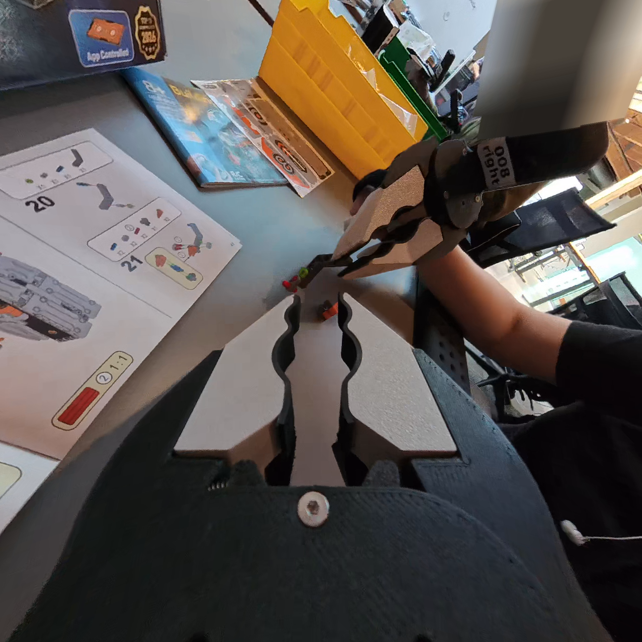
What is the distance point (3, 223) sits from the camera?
0.138 metres

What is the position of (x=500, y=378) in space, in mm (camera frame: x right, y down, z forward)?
(1268, 408, 1907)

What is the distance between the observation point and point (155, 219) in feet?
0.638

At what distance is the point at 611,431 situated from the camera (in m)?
0.310

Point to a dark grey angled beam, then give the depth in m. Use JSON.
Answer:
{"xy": [314, 268], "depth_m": 0.211}

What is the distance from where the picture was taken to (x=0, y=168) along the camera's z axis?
0.488 ft

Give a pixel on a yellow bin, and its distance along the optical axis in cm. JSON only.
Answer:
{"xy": [330, 87], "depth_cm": 38.4}

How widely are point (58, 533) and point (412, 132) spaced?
0.628 metres

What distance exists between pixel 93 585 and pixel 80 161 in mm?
235

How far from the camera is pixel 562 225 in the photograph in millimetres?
1041

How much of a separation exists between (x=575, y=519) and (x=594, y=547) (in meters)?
0.025

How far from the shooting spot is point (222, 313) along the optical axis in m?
0.198

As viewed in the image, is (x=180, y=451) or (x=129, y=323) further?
(x=129, y=323)

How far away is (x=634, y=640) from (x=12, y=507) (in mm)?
421

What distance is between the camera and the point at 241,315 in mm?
207

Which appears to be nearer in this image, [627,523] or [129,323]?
[129,323]

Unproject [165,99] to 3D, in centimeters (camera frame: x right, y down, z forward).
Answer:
(-14.2, -20.2, 24.6)

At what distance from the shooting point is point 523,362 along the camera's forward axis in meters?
0.390

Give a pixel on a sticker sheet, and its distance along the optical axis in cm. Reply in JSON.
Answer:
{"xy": [274, 132], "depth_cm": 35.4}

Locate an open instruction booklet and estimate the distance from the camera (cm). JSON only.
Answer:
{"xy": [104, 260], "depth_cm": 16.1}

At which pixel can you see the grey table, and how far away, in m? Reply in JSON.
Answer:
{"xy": [278, 215], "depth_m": 0.289}

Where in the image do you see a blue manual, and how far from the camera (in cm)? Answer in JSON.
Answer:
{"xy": [208, 132], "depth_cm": 26.9}

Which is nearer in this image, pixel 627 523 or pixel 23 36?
pixel 23 36
